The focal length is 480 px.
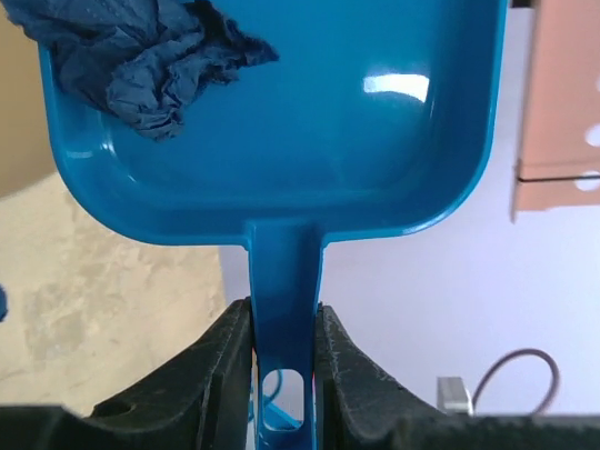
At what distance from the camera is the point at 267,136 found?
143 millimetres

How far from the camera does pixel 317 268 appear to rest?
0.13 meters

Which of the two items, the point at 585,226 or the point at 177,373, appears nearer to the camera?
the point at 177,373

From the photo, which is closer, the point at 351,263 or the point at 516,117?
the point at 516,117

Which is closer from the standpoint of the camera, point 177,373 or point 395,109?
point 177,373

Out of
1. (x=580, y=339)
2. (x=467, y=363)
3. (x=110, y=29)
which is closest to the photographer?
(x=110, y=29)

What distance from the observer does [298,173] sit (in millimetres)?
147

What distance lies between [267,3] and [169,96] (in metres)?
0.04

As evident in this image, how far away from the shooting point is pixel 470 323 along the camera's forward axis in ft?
2.46

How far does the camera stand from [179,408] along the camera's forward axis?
0.226 ft

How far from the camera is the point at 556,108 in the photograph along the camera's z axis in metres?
0.35

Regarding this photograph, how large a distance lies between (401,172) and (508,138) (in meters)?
0.57

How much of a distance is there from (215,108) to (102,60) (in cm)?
3.4

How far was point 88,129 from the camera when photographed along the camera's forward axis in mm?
130

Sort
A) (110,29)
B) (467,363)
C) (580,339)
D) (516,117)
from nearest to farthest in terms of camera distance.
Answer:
(110,29)
(516,117)
(580,339)
(467,363)

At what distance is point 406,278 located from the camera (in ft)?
2.49

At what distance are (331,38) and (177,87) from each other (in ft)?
0.15

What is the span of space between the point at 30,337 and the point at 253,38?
439 millimetres

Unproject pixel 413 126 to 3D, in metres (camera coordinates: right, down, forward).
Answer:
(0.035, -0.030, 0.146)

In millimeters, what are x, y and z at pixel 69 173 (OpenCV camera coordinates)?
(-57, -13, 119)

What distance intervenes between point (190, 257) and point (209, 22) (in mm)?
637

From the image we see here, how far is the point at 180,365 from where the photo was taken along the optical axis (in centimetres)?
9.1

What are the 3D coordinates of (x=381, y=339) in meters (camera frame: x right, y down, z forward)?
(0.139, 0.195, 0.807)
